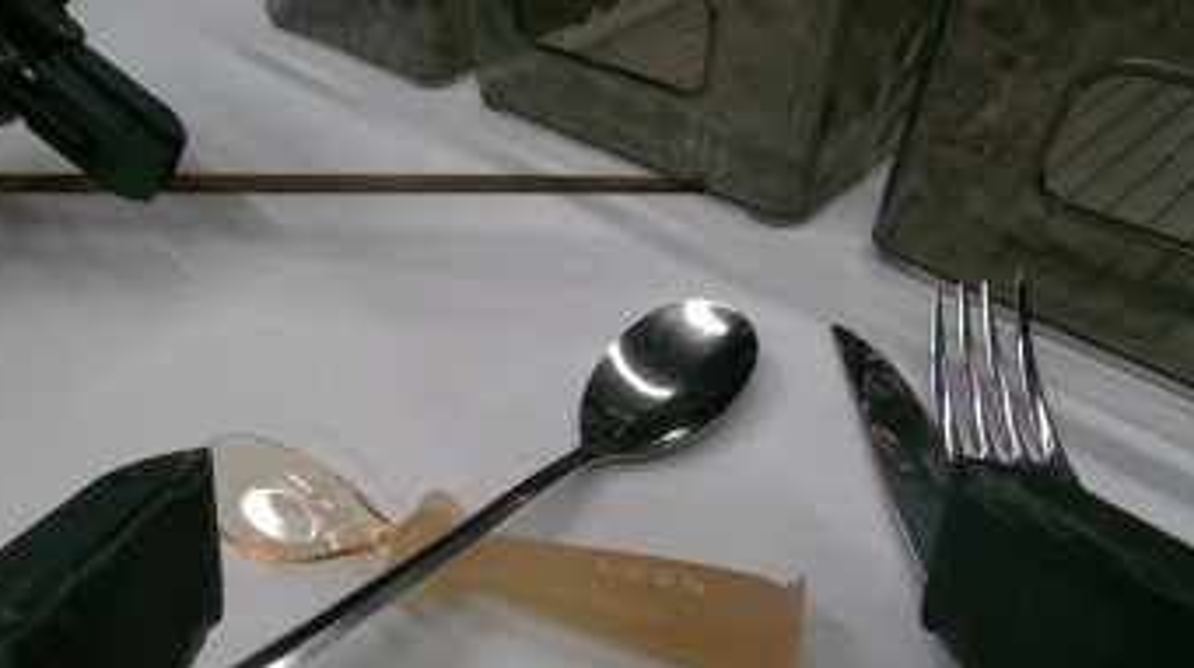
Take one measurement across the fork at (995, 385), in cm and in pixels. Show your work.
Real span ≈ 2.4 cm
Edge pixels: (935, 401), (1036, 375)
Apparent span = √((1036 - 935)² + (401 - 375)²) = 104 px
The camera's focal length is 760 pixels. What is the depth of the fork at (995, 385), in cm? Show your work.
Depth = focal length × real span / apparent span = 760 × 2.4 / 104 = 17.5 cm
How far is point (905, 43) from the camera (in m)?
0.211
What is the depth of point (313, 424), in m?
0.194
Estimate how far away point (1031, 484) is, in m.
0.074
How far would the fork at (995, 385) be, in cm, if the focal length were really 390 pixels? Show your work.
Depth = focal length × real span / apparent span = 390 × 2.4 / 104 = 9.0 cm
